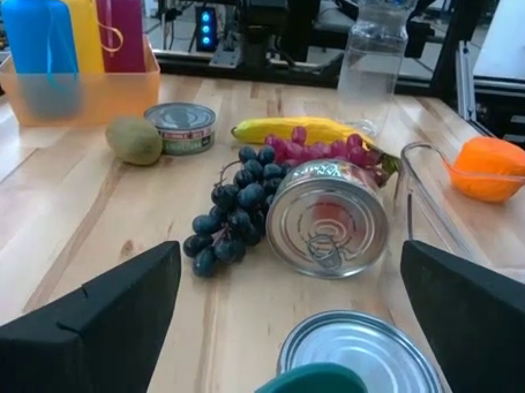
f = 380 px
The flat tin less wide than 100 mm? (yes/no)

yes

The orange tray located at [76, 88] from the dark grapes located at [232, 209], distance?

285 mm

gripper aperture needed for the kiwi?

55 mm

i need the depth for the flat tin

413 mm

Pick the farther one: the kiwi or the orange tray.

the orange tray

The dark grapes — depth?

297 mm

How far back from the lens is the banana?

455 mm

